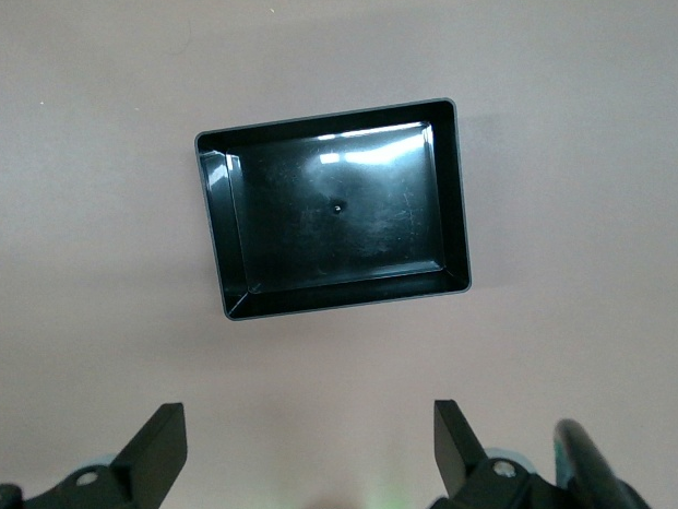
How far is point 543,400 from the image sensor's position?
66.1 centimetres

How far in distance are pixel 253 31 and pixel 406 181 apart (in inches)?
11.90

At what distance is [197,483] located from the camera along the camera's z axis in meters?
0.702

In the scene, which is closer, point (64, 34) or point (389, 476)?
point (64, 34)

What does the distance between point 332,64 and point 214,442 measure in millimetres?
616

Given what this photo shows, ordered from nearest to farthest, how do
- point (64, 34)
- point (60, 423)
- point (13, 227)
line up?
point (64, 34), point (13, 227), point (60, 423)

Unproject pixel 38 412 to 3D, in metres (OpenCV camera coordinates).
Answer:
(-0.496, 0.260, 0.689)

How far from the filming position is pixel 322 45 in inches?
23.18

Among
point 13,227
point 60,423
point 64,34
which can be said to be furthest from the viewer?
point 60,423

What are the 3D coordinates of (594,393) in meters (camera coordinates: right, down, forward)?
(0.400, 0.218, 0.657)

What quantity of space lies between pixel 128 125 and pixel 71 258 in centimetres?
22.4

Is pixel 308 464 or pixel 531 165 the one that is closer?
pixel 531 165

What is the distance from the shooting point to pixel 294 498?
70.2 centimetres

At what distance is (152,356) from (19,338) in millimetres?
217

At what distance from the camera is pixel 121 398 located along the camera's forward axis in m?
0.682

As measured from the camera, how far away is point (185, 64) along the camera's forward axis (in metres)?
0.598

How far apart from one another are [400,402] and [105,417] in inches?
19.01

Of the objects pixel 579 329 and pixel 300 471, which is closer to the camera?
pixel 579 329

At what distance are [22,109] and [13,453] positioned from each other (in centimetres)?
56.0

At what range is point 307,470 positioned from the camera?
0.692m

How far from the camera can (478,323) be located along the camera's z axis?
2.117 feet

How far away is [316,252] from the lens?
0.635 m

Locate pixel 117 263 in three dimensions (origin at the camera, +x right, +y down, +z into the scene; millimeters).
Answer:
(-342, 14, 647)
